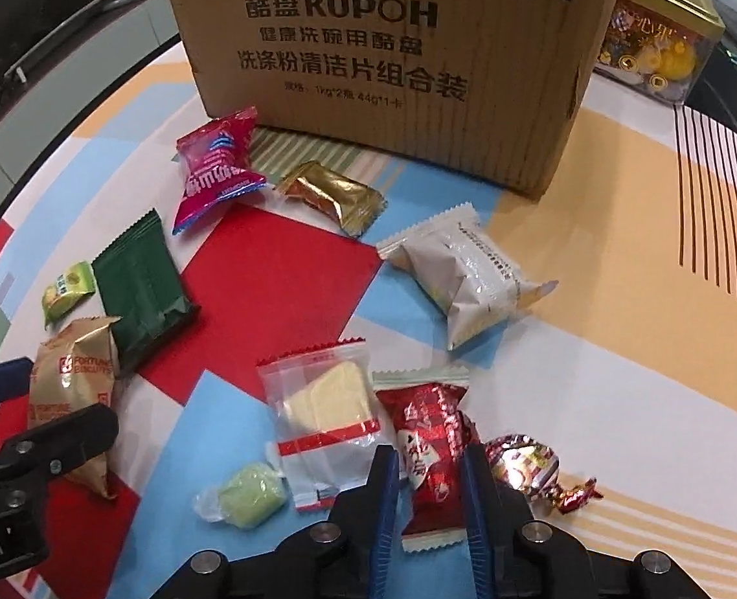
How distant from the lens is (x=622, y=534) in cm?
11.2

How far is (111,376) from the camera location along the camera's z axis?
0.154 meters

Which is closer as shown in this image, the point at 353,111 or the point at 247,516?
the point at 247,516

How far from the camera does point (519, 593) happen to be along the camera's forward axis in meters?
0.055

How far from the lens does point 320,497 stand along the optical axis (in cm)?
13.4

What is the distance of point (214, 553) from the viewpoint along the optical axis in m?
0.066

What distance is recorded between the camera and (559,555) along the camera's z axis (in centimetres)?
5.9

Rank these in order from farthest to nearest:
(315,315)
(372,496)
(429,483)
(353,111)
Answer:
1. (353,111)
2. (315,315)
3. (429,483)
4. (372,496)

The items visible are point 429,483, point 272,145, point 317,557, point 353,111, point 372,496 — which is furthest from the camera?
point 272,145

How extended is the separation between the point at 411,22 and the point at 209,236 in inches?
5.76

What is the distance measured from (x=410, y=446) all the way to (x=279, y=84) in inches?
7.82

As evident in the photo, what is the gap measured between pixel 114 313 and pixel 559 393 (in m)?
0.216

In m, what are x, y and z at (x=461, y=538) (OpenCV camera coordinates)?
(0.030, 0.082, 0.117)

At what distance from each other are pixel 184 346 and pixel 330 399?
8.2 centimetres

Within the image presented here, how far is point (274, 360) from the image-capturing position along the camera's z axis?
0.512 ft

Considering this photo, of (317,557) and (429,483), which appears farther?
(429,483)

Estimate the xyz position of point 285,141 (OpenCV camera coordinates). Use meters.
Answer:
(-0.055, -0.101, 0.239)

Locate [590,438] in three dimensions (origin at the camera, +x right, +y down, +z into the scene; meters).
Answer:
(0.088, 0.054, 0.134)

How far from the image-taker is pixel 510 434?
0.129 m

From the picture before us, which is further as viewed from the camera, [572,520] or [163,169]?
[163,169]

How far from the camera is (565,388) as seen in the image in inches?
5.73

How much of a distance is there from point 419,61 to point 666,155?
7.77 inches

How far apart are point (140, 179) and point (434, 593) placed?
0.994 ft
